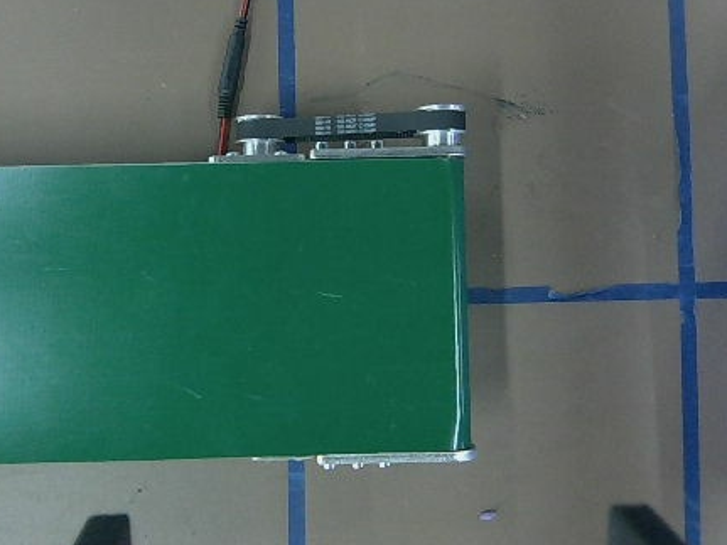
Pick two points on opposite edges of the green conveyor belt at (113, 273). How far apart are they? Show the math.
Actual size ~ 14.9 cm
Edge pixels: (111, 166), (117, 459)
Apparent size = sqrt((117 - 111)**2 + (459 - 166)**2) = 293 px
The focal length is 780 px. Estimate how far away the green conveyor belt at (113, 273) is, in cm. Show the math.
Depth = focal length * actual size / apparent size = 780 * 14.9 / 293 = 39.7 cm
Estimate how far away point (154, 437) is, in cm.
39.4
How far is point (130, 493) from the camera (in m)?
0.462
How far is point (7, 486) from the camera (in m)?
0.460
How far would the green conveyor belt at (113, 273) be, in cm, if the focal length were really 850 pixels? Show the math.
Depth = focal length * actual size / apparent size = 850 * 14.9 / 293 = 43.2 cm
